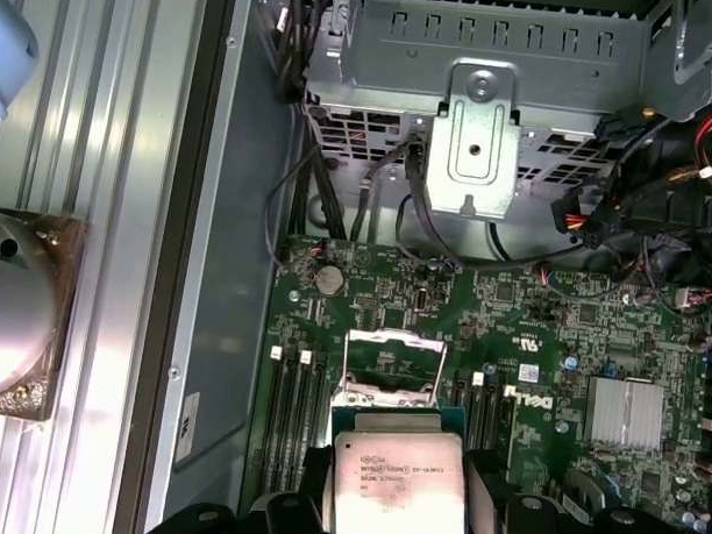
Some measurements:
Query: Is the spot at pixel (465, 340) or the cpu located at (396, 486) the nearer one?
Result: the cpu located at (396, 486)
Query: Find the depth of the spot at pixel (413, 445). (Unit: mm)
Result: 146 millimeters from the camera.
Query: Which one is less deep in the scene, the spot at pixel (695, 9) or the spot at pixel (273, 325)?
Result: The spot at pixel (695, 9) is nearer.
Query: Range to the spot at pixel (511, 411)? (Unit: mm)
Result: 302 millimeters, roughly.
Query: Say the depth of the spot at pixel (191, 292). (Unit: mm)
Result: About 182 millimeters.
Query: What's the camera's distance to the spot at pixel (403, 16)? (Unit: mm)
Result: That's 261 millimeters.
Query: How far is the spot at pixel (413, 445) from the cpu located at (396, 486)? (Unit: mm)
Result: Straight line: 14 millimeters.
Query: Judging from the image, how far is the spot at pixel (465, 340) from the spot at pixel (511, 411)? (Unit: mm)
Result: About 55 millimeters, straight-line.
